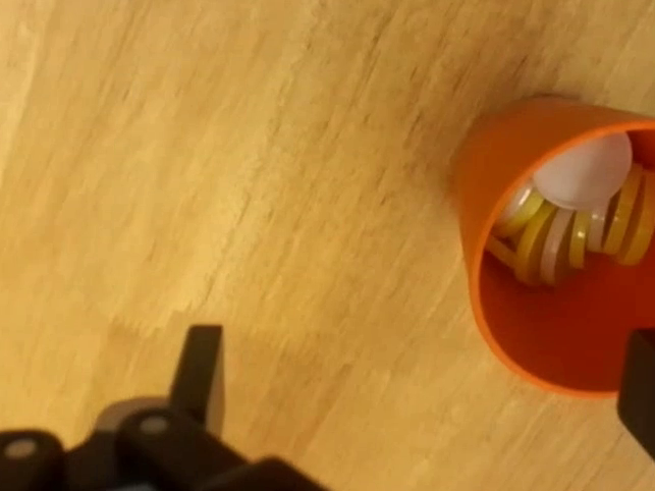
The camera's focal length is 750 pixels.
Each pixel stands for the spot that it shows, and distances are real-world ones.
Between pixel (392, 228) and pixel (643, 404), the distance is 0.139 m.
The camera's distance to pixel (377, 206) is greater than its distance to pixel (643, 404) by 0.123 m.
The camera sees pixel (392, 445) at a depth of 0.323 m.
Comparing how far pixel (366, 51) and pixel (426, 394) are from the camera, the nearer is pixel (366, 51).
